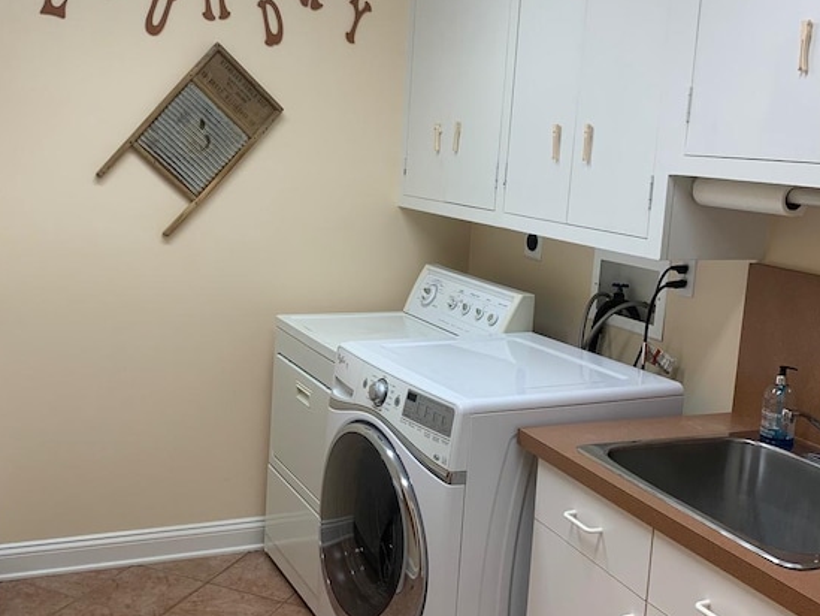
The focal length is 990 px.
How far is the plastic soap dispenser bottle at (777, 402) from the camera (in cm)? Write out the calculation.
Edge pixels: (782, 365), (776, 447)
Real size ≈ 18.7 cm
Size in the image = √((782 - 776)² + (447 - 365)²) = 82 px
Distance = focal length · real size / size in the image = 990 · 18.7 / 82 = 225.8 cm
